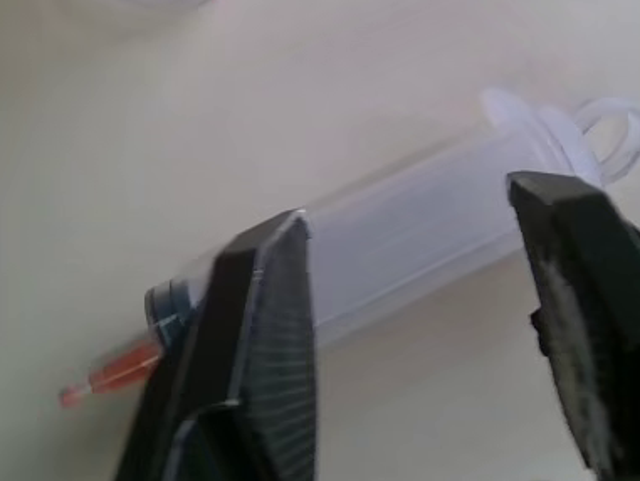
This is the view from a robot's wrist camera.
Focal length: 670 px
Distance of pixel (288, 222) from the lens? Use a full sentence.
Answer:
The camera depth at pixel (288, 222) is 96 mm.
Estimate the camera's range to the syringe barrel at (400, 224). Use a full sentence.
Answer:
From the viewpoint of this photo, the syringe barrel at (400, 224) is 179 mm away.
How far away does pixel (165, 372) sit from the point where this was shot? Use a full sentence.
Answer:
Pixel (165, 372) is at a depth of 70 mm.
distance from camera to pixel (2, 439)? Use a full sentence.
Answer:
The picture puts pixel (2, 439) at a depth of 198 mm.
